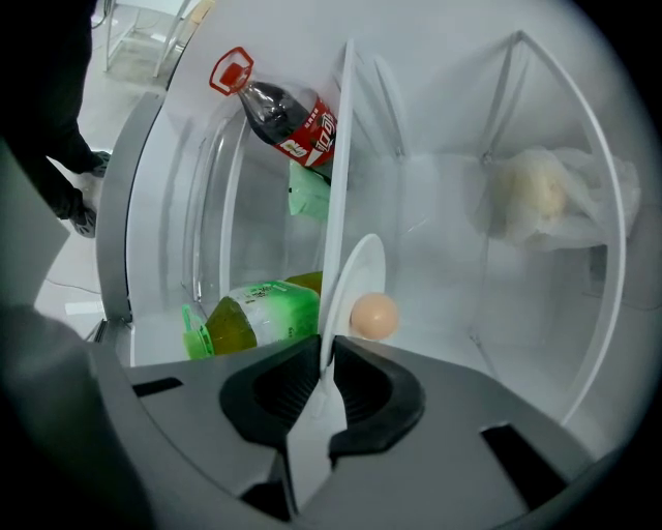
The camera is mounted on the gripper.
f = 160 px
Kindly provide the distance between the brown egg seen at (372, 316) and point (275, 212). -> Roughly 38.5 cm.
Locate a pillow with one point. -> I don't see any pillow in this image.
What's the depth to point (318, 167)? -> Somewhere near 25.1 cm.
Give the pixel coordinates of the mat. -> The camera can't see the mat from here.
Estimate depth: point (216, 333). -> Depth: 13.3 cm.
